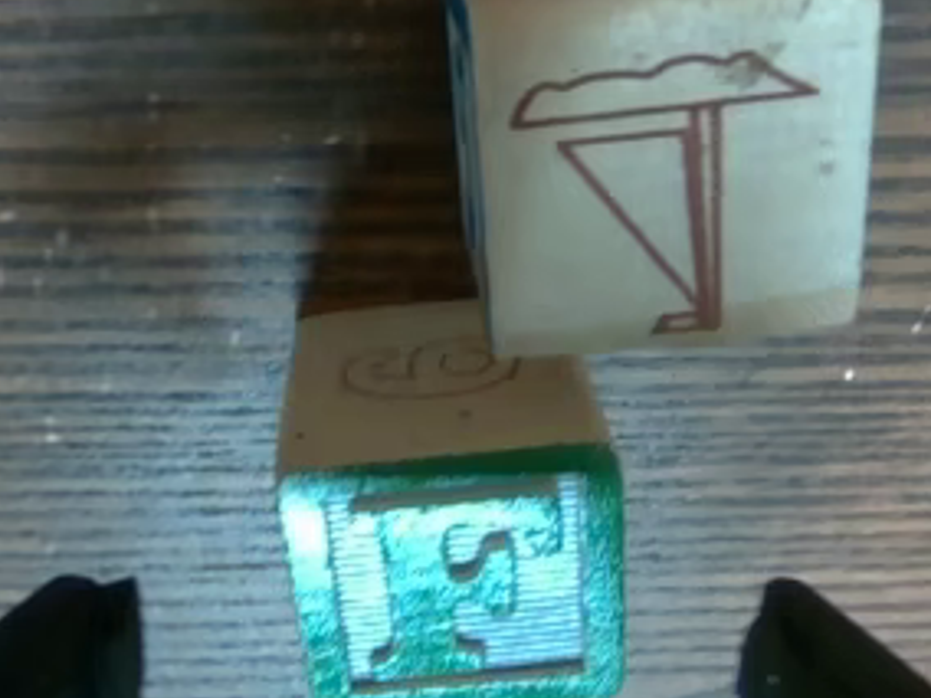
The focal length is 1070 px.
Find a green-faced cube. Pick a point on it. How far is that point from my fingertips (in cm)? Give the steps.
Where the fingertips would meet: pixel (392, 641), depth ≈ 9.5 cm
Green-faced cube: pixel (447, 470), depth ≈ 8.3 cm
Ahead = object depth - fingertip depth = 8.3 - 9.5 = -1.2 cm
Right of the fingertips ≈ 0.4 cm
Down from the fingertips ≈ -1.8 cm
Distance = √(ahead² + right² + down²) = √((-1.2)² + 0.4² + (-1.8)²) = 2.2 cm
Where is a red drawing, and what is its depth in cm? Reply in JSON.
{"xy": [686, 93], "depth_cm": 7.9}
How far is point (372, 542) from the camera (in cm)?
8.5
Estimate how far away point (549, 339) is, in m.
0.087
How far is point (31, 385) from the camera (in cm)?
12.1
